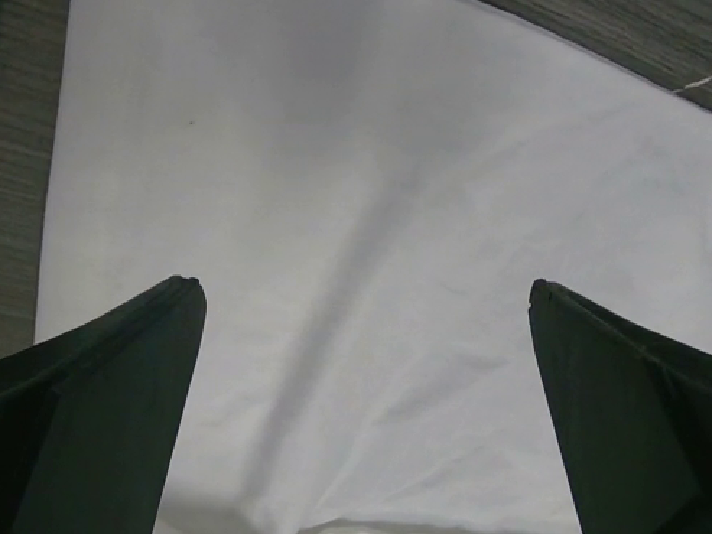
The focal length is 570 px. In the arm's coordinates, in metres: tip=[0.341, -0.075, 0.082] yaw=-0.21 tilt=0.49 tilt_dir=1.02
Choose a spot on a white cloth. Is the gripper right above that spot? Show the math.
White cloth: pixel (348, 159)
Where the gripper would land: (334, 195)
Gap right in the picture ≈ 0.005 m
Gap up in the picture ≈ 0.013 m
Picture right, in the arm's axes = (cos(yaw), sin(yaw)) = (cos(-0.21), sin(-0.21)) = (0.978, -0.208)
Picture up, in the arm's axes = (-sin(yaw), cos(yaw)) = (0.208, 0.978)
Move = gap right × picture right + gap up × picture up = 0.005 × (0.978, -0.208) + 0.013 × (0.208, 0.978) = (0.008, 0.012) m
Target = tip + move = (0.341, -0.075) + (0.008, 0.012) = (0.349, -0.063) m
Distance to move = √(0.008² + 0.012²) = 0.014 m
Lined up (within 0.02 m)? 0.014 < 0.02, so yes
